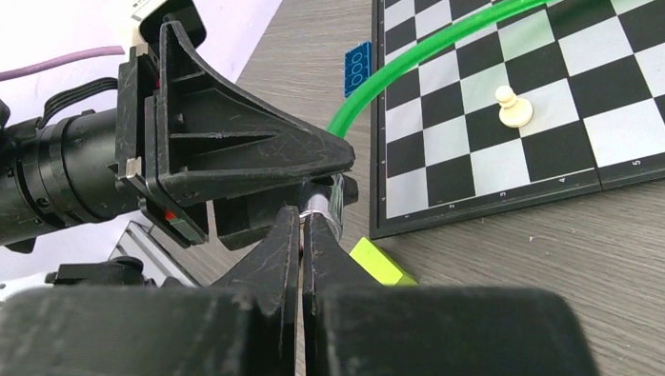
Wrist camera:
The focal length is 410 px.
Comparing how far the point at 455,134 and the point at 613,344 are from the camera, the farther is the point at 455,134.
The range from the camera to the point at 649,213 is 9.5 inches.
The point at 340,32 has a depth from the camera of 20.3 inches.
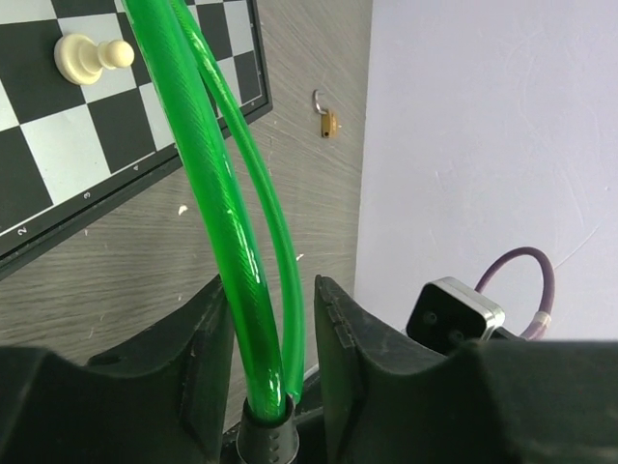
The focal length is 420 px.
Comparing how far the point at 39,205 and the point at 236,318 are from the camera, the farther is the point at 39,205.
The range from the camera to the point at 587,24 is 27.2 inches.
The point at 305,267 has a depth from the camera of 20.8 inches.
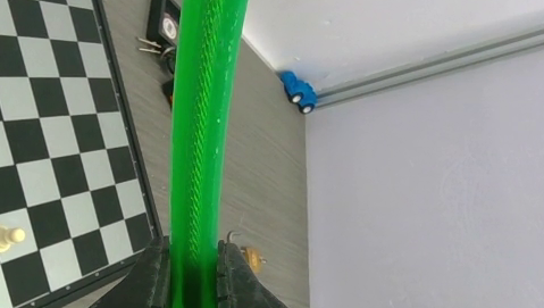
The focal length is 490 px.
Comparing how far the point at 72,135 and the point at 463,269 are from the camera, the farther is the point at 463,269.
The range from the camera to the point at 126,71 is 21.6 inches.
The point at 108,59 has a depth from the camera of 19.6 inches.
